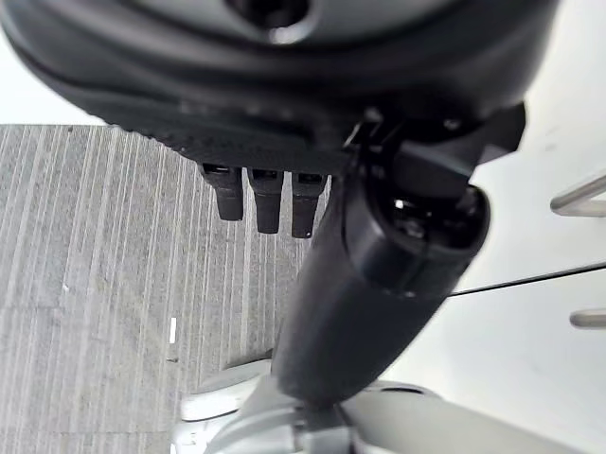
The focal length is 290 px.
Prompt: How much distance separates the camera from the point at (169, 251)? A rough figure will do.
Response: 0.64 meters

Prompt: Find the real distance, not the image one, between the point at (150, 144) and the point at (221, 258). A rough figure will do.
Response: 0.33 meters

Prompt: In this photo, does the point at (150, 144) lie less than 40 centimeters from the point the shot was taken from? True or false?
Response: false

